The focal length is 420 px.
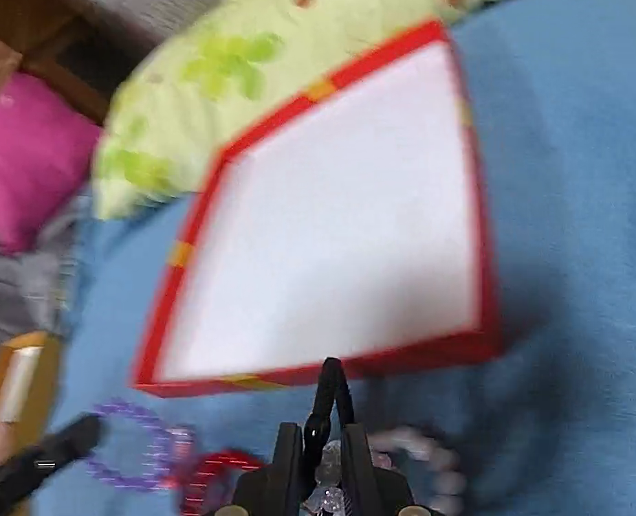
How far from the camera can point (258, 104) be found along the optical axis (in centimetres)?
42.6

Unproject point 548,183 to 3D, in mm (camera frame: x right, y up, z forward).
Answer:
(114, 41, 187)

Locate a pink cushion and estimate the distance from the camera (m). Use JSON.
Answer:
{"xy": [34, 150], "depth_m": 0.762}

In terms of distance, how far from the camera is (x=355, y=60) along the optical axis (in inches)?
13.01

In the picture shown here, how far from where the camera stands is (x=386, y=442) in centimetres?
16.3

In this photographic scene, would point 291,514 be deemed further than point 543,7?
No

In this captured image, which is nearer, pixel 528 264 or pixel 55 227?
pixel 528 264

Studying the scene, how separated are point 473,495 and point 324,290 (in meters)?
0.140

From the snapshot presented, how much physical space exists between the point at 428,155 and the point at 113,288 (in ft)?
1.568

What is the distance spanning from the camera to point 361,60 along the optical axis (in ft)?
1.079

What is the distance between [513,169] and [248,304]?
18.8 cm

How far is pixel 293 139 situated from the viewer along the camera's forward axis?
38.3 centimetres

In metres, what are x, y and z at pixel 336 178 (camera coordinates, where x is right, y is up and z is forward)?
(0.013, 0.057, 0.295)

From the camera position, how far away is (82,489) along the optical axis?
1.086ft

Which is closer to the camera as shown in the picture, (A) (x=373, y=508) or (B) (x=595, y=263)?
(A) (x=373, y=508)

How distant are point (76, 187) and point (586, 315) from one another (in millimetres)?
951

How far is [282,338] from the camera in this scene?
9.57 inches

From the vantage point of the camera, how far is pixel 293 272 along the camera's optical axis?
0.883 feet
